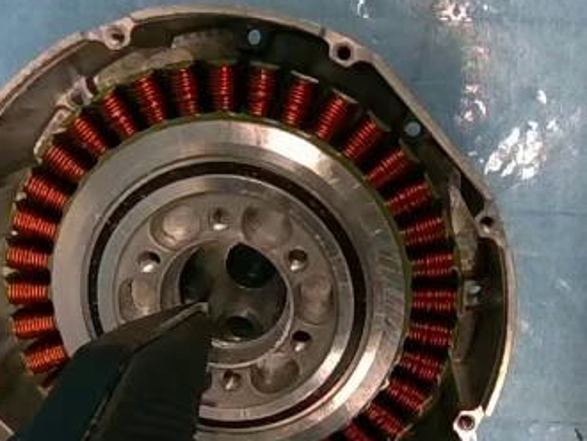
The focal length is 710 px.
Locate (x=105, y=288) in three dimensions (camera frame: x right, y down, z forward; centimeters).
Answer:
(-3.2, 1.2, 12.7)

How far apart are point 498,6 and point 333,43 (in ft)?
0.149

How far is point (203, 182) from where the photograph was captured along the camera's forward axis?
0.393 feet

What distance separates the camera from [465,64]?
13.7cm

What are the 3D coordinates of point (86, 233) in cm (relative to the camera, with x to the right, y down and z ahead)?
(-3.5, 0.2, 12.5)

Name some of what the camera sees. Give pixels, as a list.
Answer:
- motor housing (223,308)

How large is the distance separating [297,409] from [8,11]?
0.325 ft

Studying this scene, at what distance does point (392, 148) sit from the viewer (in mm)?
114

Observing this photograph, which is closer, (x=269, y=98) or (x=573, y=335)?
(x=269, y=98)

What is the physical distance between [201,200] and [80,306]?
1.17 inches

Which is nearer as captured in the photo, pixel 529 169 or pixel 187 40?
pixel 187 40

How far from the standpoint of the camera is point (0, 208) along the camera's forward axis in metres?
0.128

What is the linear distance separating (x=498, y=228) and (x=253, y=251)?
0.145ft

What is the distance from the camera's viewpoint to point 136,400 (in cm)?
7.8

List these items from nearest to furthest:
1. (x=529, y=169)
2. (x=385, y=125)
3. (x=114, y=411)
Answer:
(x=114, y=411) < (x=385, y=125) < (x=529, y=169)

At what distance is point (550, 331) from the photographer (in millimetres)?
147

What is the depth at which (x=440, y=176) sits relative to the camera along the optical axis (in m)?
0.113

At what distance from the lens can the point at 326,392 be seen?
12.4 centimetres
